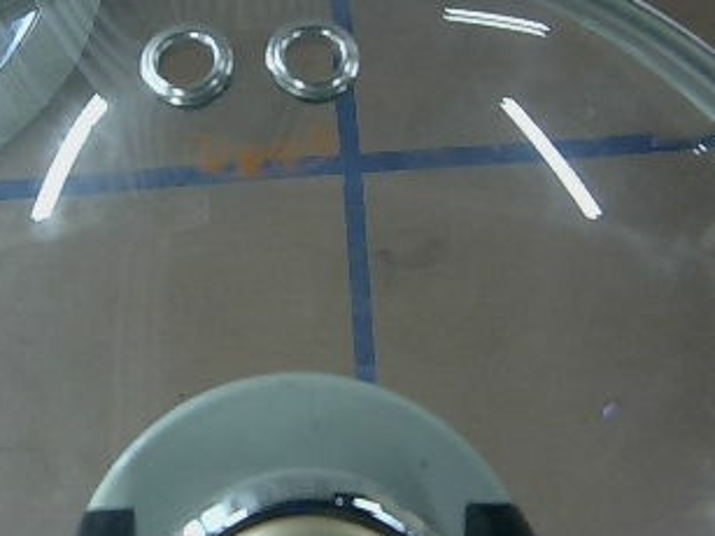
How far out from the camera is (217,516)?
14.2 centimetres

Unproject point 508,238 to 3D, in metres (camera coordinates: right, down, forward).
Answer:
(0.067, -0.014, 0.497)

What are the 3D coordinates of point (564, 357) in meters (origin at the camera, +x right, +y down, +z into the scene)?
(0.096, 0.041, 0.529)

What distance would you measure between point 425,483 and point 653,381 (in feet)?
1.227

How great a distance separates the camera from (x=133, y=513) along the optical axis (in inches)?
5.85

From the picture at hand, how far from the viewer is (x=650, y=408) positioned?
1.717 ft

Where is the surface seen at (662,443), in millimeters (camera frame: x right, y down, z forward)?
(138, 79, 525)

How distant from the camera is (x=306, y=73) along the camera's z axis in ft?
0.742

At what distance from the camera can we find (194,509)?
0.155 meters

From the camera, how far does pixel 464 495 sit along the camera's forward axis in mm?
164

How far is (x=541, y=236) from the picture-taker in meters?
0.491

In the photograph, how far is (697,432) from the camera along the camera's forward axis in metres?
0.510

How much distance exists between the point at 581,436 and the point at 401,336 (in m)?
0.099

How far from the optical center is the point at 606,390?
53.1 centimetres

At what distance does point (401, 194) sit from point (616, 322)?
0.117m
